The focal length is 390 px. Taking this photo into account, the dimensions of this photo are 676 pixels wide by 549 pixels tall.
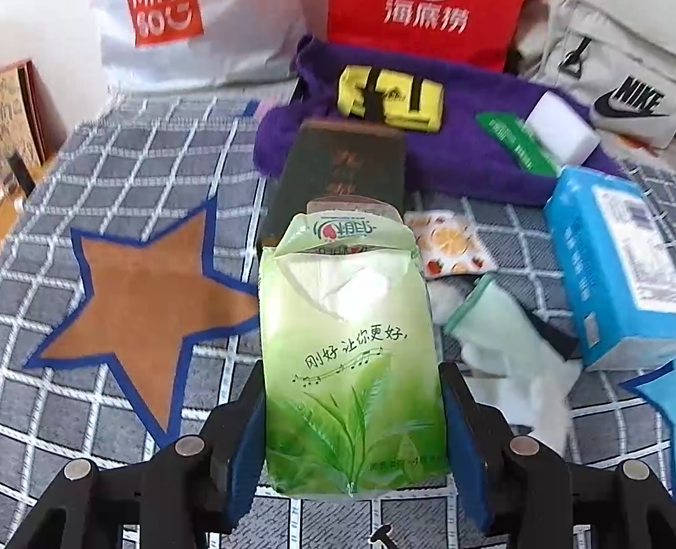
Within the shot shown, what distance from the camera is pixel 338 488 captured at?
9.4 centimetres

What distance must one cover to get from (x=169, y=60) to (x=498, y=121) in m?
0.367

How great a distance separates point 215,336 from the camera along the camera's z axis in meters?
0.235

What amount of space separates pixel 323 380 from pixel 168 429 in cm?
14.8

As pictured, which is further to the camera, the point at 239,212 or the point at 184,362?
the point at 239,212

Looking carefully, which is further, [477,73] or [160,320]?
[477,73]

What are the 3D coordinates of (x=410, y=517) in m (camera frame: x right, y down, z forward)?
(0.037, 0.131, 0.180)

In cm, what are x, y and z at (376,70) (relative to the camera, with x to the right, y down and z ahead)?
(4.0, -22.2, 38.6)

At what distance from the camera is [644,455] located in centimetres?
19.2

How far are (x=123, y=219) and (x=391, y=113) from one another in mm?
267

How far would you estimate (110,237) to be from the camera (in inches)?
10.76

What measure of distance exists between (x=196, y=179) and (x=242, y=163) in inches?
1.71

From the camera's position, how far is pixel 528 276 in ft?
0.919

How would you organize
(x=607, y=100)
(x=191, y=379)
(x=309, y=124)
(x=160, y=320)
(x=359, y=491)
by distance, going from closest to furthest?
(x=359, y=491)
(x=191, y=379)
(x=160, y=320)
(x=309, y=124)
(x=607, y=100)

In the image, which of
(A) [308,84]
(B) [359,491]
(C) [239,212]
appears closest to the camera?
(B) [359,491]

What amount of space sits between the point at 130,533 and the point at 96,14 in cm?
49.3

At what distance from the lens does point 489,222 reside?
0.307 metres

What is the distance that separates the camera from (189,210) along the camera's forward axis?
29.8cm

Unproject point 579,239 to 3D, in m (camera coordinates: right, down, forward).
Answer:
(0.181, -0.027, 0.255)

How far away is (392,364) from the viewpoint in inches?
4.09

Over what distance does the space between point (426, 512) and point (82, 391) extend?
0.220m

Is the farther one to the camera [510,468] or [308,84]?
[308,84]

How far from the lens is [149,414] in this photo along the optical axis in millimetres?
203
